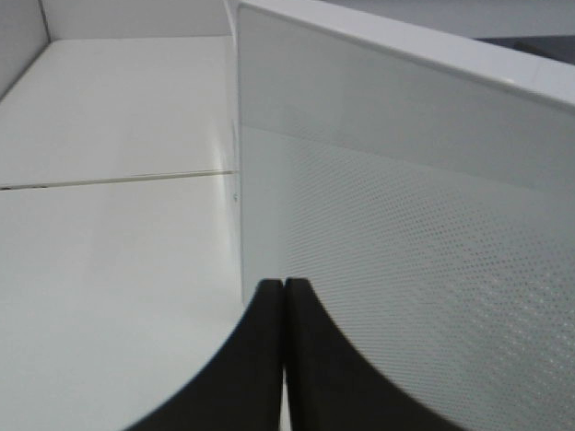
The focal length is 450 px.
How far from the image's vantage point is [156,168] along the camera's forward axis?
0.551 metres

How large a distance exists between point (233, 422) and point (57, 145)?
24.49 inches

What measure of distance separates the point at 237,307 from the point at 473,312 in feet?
0.799

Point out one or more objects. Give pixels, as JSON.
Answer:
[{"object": "door", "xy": [405, 224]}]

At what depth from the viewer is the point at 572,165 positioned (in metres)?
0.123

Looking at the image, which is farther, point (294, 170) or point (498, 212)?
point (294, 170)

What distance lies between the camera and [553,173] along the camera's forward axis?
12.8 cm

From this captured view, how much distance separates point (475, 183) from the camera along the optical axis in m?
0.148

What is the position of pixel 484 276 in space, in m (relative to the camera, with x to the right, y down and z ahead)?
(0.067, 0.021, 0.159)

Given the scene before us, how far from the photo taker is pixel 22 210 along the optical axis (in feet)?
1.611

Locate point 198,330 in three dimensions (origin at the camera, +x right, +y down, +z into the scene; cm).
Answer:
(-7.0, 9.0, 36.4)

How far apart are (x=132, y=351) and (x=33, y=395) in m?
0.068

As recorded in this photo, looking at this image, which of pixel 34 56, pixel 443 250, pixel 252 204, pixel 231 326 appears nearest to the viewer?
pixel 443 250

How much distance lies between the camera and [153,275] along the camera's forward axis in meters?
0.412

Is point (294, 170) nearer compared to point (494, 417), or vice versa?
point (494, 417)

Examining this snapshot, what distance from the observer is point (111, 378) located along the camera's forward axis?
332mm

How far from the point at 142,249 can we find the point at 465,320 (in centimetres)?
33.8

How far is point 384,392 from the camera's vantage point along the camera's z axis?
7.1 cm
